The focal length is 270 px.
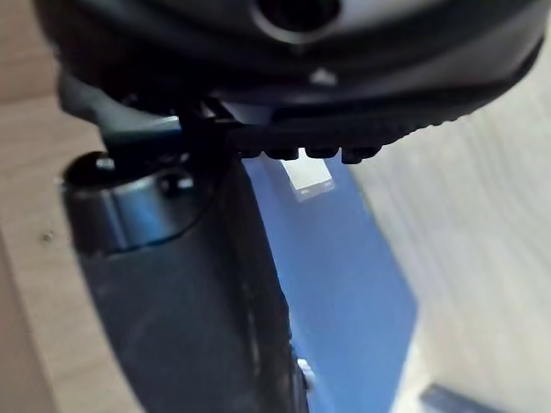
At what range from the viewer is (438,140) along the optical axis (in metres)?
0.270

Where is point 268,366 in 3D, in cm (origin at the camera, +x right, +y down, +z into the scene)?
(-0.2, 3.8, 6.3)

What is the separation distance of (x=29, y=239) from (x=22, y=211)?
1.17 inches

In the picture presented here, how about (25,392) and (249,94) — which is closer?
(249,94)

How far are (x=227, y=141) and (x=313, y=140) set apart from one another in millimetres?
24

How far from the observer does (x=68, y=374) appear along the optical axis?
0.853 feet

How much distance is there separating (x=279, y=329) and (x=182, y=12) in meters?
0.068

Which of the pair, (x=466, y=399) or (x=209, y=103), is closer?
(x=209, y=103)

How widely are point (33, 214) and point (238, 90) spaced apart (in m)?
0.333

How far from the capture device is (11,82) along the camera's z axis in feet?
0.895

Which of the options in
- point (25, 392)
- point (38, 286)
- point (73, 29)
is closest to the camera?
point (73, 29)

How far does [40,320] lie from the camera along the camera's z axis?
0.855 ft

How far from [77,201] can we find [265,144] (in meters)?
0.044

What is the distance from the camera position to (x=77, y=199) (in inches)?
1.79

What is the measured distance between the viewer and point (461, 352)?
1.075 ft

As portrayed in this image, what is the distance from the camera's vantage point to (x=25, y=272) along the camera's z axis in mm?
264

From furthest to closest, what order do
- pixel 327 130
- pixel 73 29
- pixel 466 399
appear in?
pixel 466 399
pixel 327 130
pixel 73 29

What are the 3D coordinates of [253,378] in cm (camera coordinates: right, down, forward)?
(-0.5, 3.8, 5.8)

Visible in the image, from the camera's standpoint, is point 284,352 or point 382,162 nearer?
point 284,352

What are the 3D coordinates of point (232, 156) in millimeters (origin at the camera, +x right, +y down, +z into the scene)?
(-10, -12, 63)

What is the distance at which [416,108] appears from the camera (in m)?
0.055

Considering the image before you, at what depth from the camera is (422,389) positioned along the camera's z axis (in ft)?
1.256

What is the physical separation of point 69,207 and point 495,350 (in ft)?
1.317
